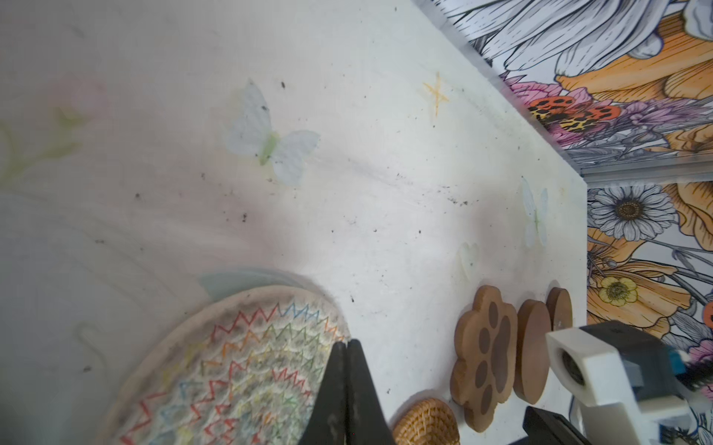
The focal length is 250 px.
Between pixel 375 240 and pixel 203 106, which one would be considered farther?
pixel 375 240

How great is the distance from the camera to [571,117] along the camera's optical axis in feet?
1.286

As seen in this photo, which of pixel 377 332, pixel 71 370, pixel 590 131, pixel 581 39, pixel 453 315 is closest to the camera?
pixel 71 370

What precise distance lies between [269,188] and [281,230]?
0.019 metres

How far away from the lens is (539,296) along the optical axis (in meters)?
0.342

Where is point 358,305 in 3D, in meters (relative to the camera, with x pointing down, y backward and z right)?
(0.050, -0.146, 0.007)

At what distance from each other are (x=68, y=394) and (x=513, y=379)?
1.138ft

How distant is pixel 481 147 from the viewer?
244 mm

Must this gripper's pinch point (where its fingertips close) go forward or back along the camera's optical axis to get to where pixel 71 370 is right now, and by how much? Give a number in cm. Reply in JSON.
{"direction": "back", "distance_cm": 1.8}

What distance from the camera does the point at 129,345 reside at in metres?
0.084

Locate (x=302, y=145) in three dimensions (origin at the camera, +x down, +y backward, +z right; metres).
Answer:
(-0.032, -0.126, -0.023)

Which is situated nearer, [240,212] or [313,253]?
[240,212]

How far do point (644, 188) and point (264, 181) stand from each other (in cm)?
79.8

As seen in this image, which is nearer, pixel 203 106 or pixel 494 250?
pixel 203 106

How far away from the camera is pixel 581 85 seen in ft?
1.044

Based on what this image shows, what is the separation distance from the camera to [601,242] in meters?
0.577

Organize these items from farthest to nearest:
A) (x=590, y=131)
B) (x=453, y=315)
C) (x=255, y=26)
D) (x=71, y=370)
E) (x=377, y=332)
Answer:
(x=590, y=131) → (x=453, y=315) → (x=377, y=332) → (x=255, y=26) → (x=71, y=370)

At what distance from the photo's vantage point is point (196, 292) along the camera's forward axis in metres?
0.097

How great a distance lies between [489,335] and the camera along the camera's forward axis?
0.233m

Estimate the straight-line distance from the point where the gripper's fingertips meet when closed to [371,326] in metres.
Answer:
0.061

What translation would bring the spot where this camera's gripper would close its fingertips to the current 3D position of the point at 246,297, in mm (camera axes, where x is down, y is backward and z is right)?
(-18, -12, -42)

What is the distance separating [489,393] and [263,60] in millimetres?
304

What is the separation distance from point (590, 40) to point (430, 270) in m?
0.282

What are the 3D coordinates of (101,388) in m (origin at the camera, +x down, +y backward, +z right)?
(0.053, -0.080, -0.079)

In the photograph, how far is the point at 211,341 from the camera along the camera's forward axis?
9.5cm

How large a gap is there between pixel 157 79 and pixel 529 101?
0.445 m

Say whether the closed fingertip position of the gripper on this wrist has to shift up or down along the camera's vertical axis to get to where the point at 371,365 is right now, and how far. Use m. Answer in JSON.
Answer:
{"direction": "down", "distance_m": 0.034}
